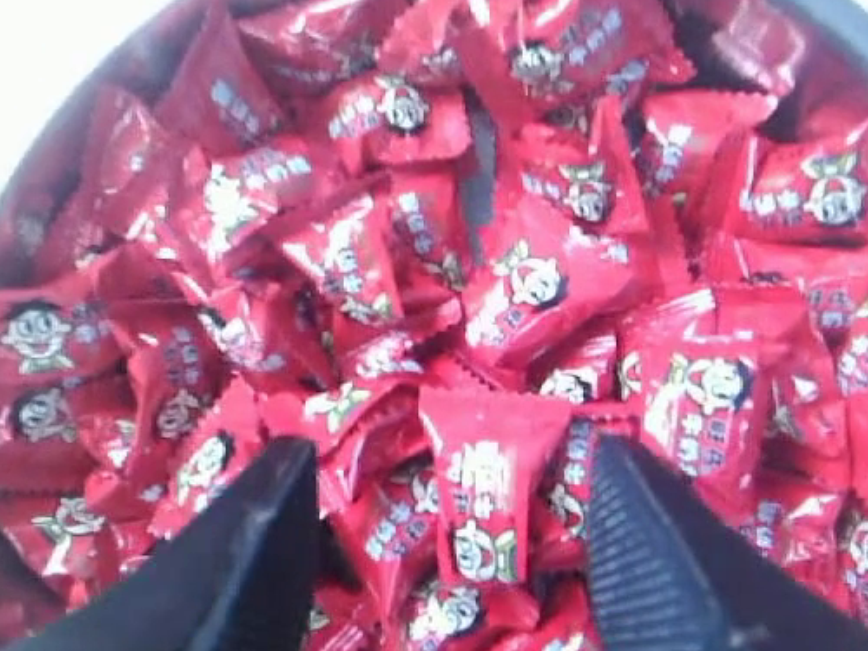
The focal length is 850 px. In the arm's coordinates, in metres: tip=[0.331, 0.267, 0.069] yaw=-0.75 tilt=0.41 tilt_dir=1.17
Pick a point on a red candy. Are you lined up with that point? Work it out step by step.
Red candy: pixel (493, 438)
Going straight down, the gripper lands at: (488, 436)
Gap right in the image ≈ 0.001 m
Gap up in the image ≈ 0.000 m
Image right, in the arm's axes = (cos(yaw), sin(yaw)) = (cos(-0.75), sin(-0.75)) = (0.732, -0.682)
Image up, in the arm's axes = (-sin(yaw), cos(yaw)) = (0.682, 0.732)
Move = gap right × image right + gap up × image up = 0.001 × (0.732, -0.682) + 0.000 × (0.682, 0.732) = (0.001, -0.001) m
Goal = tip + move = (0.331, 0.267) + (0.001, -0.001) = (0.332, 0.266) m
Length of the move = √(0.001² + (-0.001)²) = 0.001 m
Lined up (within 0.02 m)? 0.001 < 0.02, so yes
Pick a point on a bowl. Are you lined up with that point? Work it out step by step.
Bowl: pixel (795, 26)
Going straight down, the gripper lands at: (488, 436)
Gap right in the image ≈ 0.060 m
Gap up in the image ≈ 0.084 m
Image right, in the arm's axes = (cos(yaw), sin(yaw)) = (cos(-0.75), sin(-0.75)) = (0.732, -0.682)
Image up, in the arm's axes = (-sin(yaw), cos(yaw)) = (0.682, 0.732)
Move = gap right × image right + gap up × image up = 0.060 × (0.732, -0.682) + 0.084 × (0.682, 0.732) = (0.101, 0.021) m
Goal = tip + move = (0.331, 0.267) + (0.101, 0.021) = (0.432, 0.288) m
Length of the move = √(0.101² + 0.021²) = 0.103 m
Lined up (within 0.02 m)? 0.103 ≥ 0.02, so no
